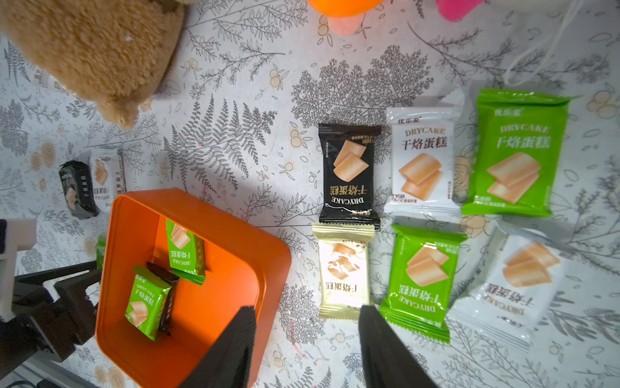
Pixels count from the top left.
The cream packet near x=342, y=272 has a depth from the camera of 19.1 centimetres.
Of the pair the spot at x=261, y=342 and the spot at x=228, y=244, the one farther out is the spot at x=261, y=342.
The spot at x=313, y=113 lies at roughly 20.6 centimetres from the camera.
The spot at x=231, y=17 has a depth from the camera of 22.5 centimetres.
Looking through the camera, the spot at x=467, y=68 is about 16.4 centimetres away.
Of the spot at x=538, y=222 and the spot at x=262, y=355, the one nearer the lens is the spot at x=538, y=222.
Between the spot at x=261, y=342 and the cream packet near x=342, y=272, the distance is 11.0 centimetres.
